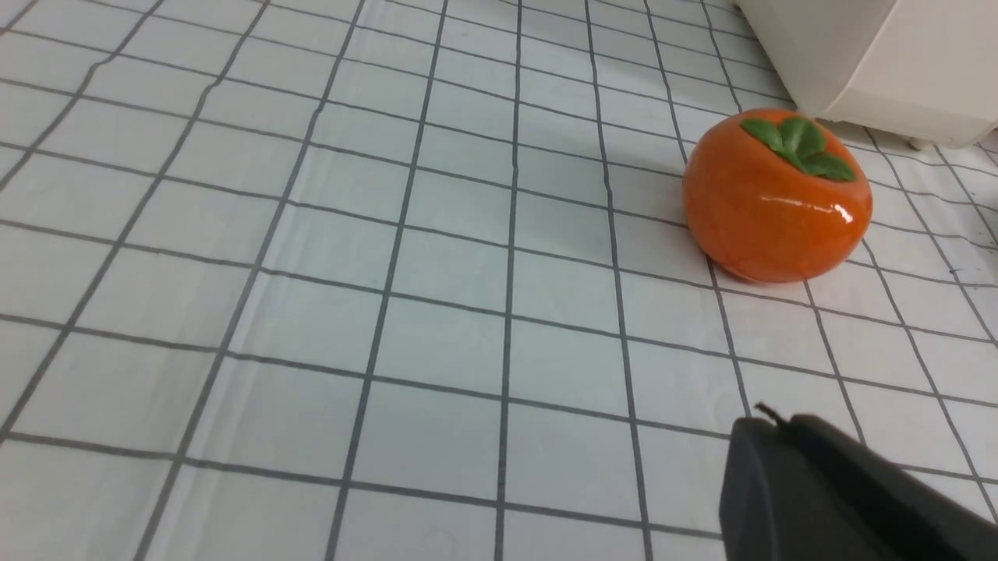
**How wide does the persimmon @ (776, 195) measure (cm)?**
7.7

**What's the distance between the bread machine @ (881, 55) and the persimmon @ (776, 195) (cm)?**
16.2

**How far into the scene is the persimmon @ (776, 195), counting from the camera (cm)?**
27.5

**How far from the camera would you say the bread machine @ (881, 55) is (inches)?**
14.7

